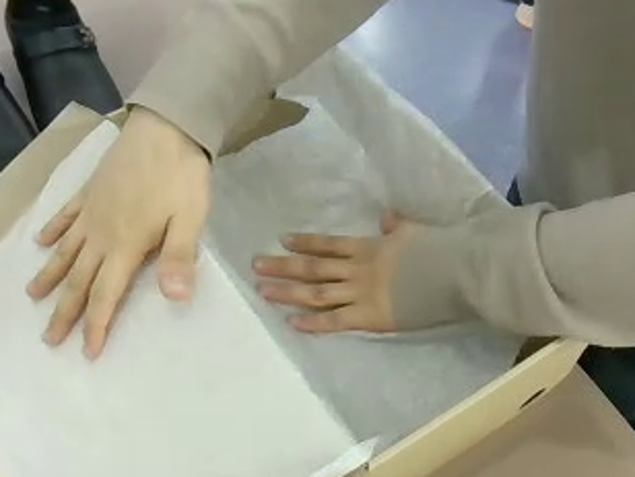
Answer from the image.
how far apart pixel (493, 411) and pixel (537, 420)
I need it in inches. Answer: Roughly 2.7 in in a straight line.
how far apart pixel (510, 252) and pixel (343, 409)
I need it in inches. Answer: Roughly 6.7 in in a straight line.
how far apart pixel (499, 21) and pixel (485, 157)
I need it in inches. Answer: Roughly 22.9 in in a straight line.
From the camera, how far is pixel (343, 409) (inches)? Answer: It's 20.3 in away.
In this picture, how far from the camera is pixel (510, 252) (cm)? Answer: The depth is 42.2 cm.
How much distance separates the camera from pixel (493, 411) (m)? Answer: Roughly 0.457 m from the viewpoint.
